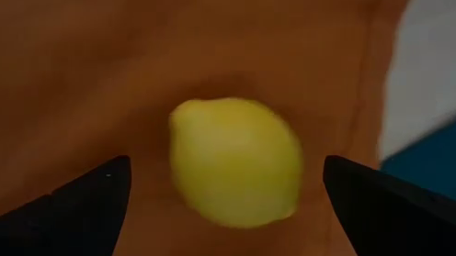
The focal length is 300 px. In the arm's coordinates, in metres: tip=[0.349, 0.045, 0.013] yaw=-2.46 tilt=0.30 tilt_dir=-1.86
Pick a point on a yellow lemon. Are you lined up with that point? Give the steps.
Yellow lemon: at (234, 160)
Going straight down, the gripper lands at: (229, 173)
Gap right in the picture ≈ -0.003 m
Gap up in the picture ≈ 0.009 m
Picture right, in the arm's axes = (cos(yaw), sin(yaw)) = (cos(-2.46), sin(-2.46)) = (-0.777, -0.630)
Picture up, in the arm's axes = (-sin(yaw), cos(yaw)) = (0.630, -0.777)
Move = gap right × picture right + gap up × picture up = -0.003 × (-0.777, -0.630) + 0.009 × (0.630, -0.777) = (0.008, -0.005) m
Goal = tip + move = (0.349, 0.045) + (0.008, -0.005) = (0.357, 0.040) m
Length of the move = √(0.008² + (-0.005)²) = 0.009 m
Lined up (within 0.02 m)? 0.009 < 0.02, so yes
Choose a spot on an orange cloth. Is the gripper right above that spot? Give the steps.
Orange cloth: at (44, 62)
Going straight down, the gripper lands at: (229, 173)
Gap right in the picture ≈ -0.063 m
Gap up in the picture ≈ 0.040 m
Picture right, in the arm's axes = (cos(yaw), sin(yaw)) = (cos(-2.46), sin(-2.46)) = (-0.777, -0.630)
Picture up, in the arm's axes = (-sin(yaw), cos(yaw)) = (0.630, -0.777)
Move = gap right × picture right + gap up × picture up = -0.063 × (-0.777, -0.630) + 0.040 × (0.630, -0.777) = (0.074, 0.009) m
Goal = tip + move = (0.349, 0.045) + (0.074, 0.009) = (0.423, 0.054) m
Length of the move = √(0.074² + 0.009²) = 0.075 m
Lined up (within 0.02 m)? 0.075 ≥ 0.02, so no
